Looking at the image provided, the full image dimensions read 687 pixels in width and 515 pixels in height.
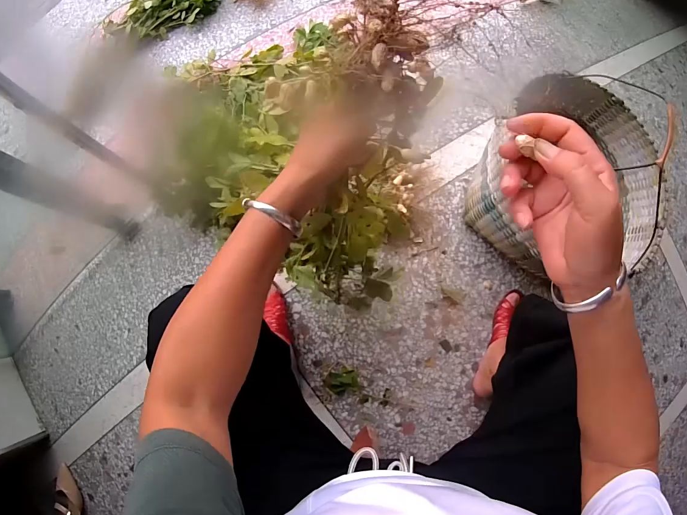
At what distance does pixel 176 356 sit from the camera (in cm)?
25.3

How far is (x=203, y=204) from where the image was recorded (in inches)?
30.86

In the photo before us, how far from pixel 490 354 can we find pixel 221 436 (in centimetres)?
57.8

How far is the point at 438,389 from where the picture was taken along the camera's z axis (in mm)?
731

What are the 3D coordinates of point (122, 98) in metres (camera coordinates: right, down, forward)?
(-0.599, -0.424, 0.801)

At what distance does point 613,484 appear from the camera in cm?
20.9

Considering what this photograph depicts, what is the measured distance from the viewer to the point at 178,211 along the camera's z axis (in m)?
0.773

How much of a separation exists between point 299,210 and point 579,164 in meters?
0.223

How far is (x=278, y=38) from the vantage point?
0.825m

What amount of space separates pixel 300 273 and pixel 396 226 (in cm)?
14.5

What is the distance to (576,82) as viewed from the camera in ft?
1.754

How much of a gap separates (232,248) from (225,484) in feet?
0.570

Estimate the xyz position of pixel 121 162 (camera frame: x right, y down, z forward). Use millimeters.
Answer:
(-530, -227, 752)

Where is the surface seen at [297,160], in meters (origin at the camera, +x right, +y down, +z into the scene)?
(-0.040, -0.082, 0.307)

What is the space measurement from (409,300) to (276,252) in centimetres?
49.4

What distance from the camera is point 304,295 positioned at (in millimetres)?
757

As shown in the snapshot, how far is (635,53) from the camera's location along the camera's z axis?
2.768ft
